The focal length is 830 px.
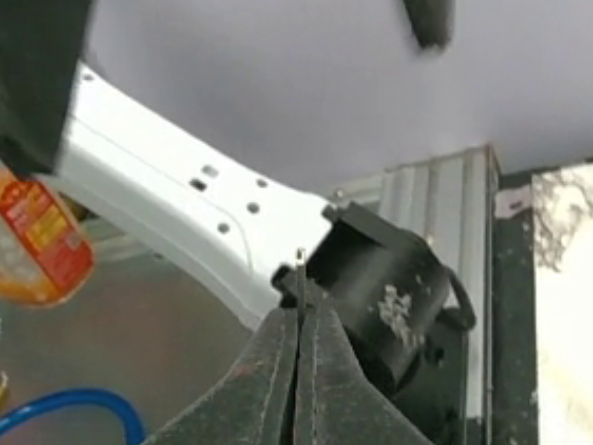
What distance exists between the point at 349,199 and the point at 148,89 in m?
0.196

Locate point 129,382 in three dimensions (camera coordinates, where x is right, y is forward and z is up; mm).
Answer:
(-125, 634, -121)

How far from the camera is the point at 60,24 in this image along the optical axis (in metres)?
0.157

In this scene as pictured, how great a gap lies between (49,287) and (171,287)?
0.119m

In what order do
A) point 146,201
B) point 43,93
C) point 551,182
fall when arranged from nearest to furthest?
1. point 43,93
2. point 146,201
3. point 551,182

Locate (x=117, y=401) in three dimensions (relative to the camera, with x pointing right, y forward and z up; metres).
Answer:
(-0.130, 0.613, -0.131)

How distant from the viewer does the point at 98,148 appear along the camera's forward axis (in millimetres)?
412

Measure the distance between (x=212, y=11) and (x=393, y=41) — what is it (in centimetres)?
14.5

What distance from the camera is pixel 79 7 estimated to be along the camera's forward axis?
0.168 metres

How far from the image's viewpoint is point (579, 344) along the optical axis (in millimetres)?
489

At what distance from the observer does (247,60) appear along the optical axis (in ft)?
2.240

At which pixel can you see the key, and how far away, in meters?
[302,271], 0.390 meters

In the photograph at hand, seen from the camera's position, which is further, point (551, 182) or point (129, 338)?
point (129, 338)

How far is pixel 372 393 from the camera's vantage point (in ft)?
0.334

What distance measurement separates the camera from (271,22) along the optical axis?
2.150 feet

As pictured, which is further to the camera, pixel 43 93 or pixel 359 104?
pixel 359 104

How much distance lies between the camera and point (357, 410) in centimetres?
9.6

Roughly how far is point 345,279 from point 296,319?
259 millimetres
